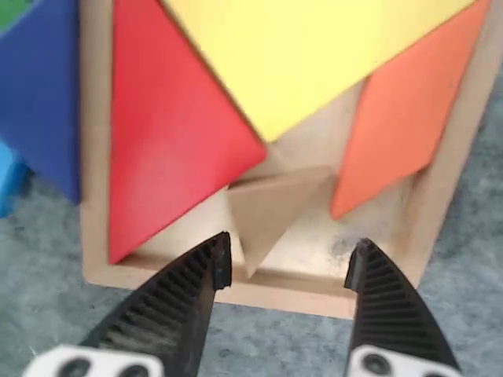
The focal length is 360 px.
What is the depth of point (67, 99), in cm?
11.6
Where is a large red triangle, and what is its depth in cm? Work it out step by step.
Pixel: (174, 133)
Edge pixels: (111, 131), (254, 131)
Size in the image = 254 - 111 = 143 px
True size ≈ 5.0 cm
Distance = focal length × true size / size in the image = 360 × 5.0 / 143 = 12.6 cm
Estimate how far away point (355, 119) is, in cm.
11.9
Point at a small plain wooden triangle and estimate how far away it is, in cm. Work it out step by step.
Pixel: (271, 207)
Edge pixels: (241, 178), (291, 225)
Size in the image = √((291 - 241)² + (225 - 178)²) = 69 px
True size ≈ 2.5 cm
Distance = focal length × true size / size in the image = 360 × 2.5 / 69 = 13.0 cm
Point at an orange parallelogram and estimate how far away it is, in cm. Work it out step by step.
Pixel: (401, 126)
Edge pixels: (363, 91), (446, 122)
Size in the image = √((446 - 363)² + (122 - 91)²) = 89 px
True size ≈ 2.8 cm
Distance = focal length × true size / size in the image = 360 × 2.8 / 89 = 11.3 cm
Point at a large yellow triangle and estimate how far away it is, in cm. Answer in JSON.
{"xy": [314, 55], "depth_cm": 11.2}
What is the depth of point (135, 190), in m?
0.133
